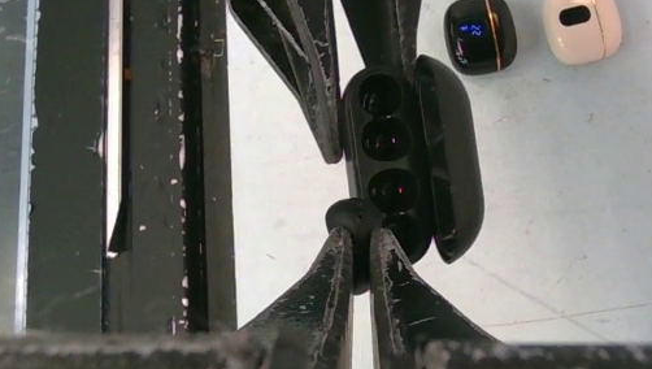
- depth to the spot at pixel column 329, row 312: 9.1 cm
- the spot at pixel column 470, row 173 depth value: 16.6 cm
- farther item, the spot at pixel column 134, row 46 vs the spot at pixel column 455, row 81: The spot at pixel column 134, row 46
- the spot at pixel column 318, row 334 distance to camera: 8.2 cm
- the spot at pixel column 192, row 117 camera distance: 41.2 cm
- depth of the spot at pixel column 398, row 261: 11.5 cm
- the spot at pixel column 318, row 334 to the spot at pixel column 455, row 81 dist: 11.3 cm
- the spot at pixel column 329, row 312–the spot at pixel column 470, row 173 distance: 9.0 cm
